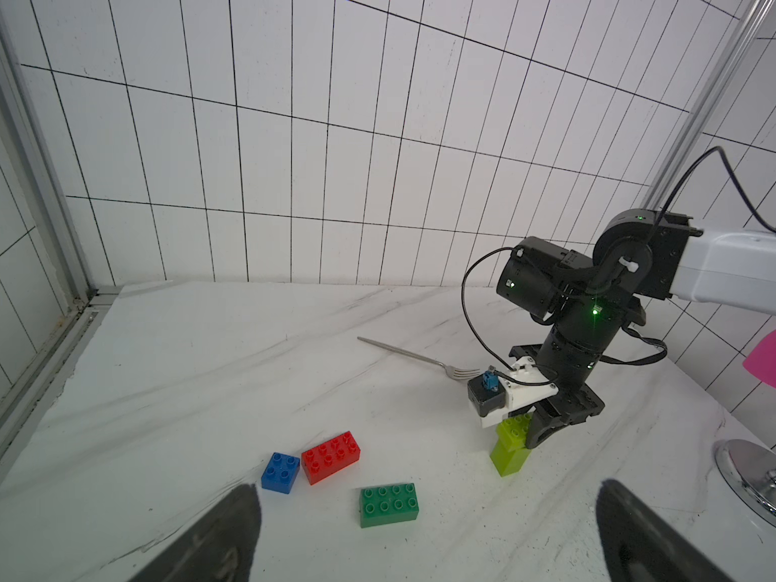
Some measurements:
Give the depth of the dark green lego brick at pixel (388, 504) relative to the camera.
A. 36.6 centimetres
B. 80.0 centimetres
A
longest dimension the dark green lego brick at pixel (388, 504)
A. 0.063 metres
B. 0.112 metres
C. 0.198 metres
A
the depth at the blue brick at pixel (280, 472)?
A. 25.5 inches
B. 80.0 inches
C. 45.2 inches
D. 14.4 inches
D
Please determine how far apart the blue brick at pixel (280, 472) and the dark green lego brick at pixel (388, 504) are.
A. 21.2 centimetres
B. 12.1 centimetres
B
